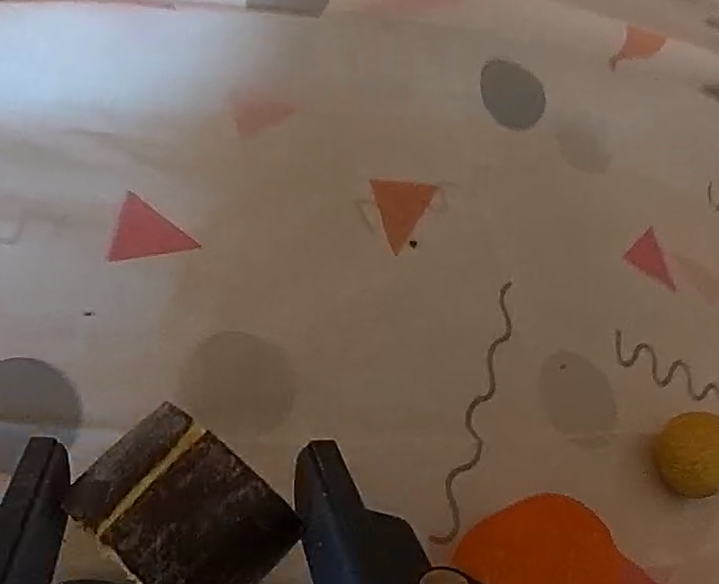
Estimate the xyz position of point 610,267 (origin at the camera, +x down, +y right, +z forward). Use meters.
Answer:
(-0.008, 0.092, 0.230)

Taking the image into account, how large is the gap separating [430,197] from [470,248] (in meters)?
0.022

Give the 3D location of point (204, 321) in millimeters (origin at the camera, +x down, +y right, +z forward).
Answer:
(8, -40, 169)

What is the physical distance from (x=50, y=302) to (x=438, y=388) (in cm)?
10.6

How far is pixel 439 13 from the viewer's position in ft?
0.801

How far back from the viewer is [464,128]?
0.245 m

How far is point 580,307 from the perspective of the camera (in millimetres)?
215

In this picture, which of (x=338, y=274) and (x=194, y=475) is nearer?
(x=194, y=475)

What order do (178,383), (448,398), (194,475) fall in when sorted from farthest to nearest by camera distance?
(448,398) > (178,383) > (194,475)

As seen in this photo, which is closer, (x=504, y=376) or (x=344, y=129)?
(x=504, y=376)

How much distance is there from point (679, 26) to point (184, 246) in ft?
1.083

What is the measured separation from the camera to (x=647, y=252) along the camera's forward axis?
0.792 ft

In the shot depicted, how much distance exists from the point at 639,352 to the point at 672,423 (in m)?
0.033

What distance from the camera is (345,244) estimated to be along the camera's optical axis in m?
0.199

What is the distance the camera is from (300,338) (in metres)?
0.176

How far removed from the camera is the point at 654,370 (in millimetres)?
210

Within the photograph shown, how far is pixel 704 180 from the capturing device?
0.279 m

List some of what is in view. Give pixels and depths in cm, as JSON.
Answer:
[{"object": "cloth-covered bench", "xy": [294, 231], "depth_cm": 19.5}]
